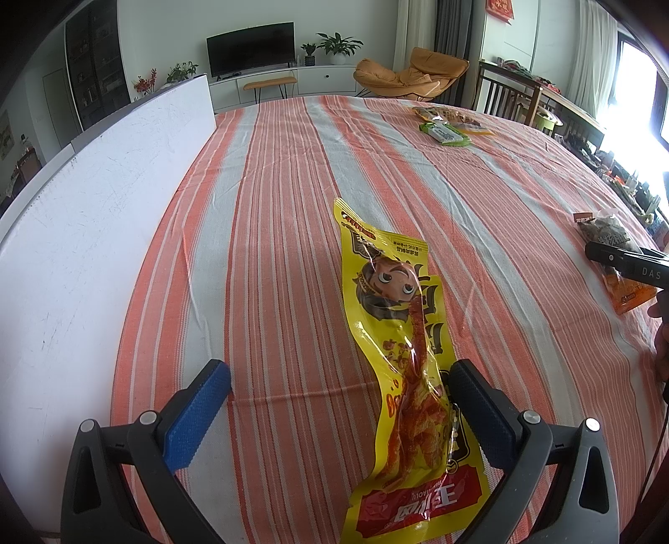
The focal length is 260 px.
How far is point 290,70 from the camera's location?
1751mm

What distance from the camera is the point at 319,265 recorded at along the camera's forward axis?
14.7 centimetres

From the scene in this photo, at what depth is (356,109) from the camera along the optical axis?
0.342 metres

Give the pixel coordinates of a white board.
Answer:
(84, 234)

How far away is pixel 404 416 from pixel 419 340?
0.031 meters

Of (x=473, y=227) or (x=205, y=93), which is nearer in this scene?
(x=473, y=227)

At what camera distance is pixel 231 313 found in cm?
12.8

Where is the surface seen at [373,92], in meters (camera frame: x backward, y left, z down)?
(-1.396, -0.249, -1.354)

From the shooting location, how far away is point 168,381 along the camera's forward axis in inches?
4.07

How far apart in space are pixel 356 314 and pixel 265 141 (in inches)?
10.39

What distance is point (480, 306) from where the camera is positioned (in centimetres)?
13.1

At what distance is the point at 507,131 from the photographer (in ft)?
1.198

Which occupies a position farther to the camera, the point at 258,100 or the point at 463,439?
the point at 258,100

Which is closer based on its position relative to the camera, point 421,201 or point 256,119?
point 421,201

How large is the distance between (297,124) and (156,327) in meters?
0.306

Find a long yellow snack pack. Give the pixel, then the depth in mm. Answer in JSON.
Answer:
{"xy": [402, 343], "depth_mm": 98}

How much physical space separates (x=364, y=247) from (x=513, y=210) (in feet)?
0.589

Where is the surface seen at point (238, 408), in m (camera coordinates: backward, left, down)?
(-0.099, 0.044, 0.053)

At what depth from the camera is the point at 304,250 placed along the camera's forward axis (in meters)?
0.154
